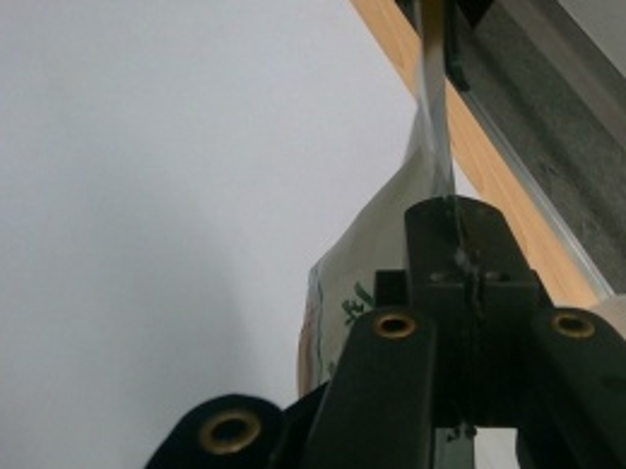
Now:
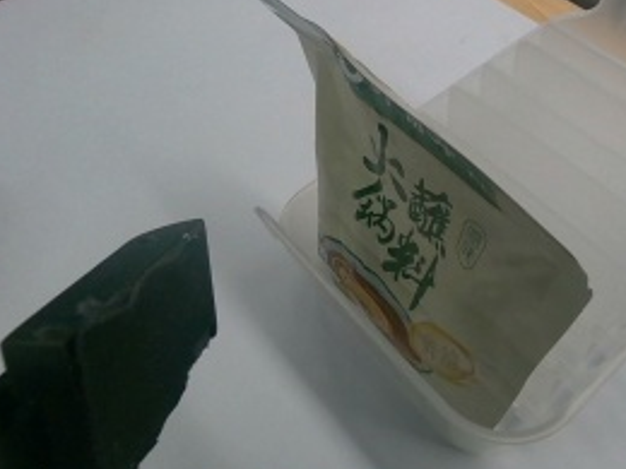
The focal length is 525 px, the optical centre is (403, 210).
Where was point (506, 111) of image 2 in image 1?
hidden
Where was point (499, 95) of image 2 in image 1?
hidden
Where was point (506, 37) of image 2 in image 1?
hidden
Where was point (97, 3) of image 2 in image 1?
[80, 50]
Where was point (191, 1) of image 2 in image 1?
[188, 91]
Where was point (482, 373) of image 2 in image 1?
out of view
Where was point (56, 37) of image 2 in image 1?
[17, 79]
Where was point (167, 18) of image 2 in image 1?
[156, 103]
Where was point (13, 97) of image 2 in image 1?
out of view
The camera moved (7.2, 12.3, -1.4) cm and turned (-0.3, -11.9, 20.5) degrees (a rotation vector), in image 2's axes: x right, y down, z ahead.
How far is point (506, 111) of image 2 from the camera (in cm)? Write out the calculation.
Same point in image 1: hidden, so can't triangulate
Depth by eye ≈ 26.8 cm
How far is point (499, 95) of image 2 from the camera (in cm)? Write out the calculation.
Same point in image 1: hidden, so can't triangulate
Depth by eye ≈ 27.0 cm
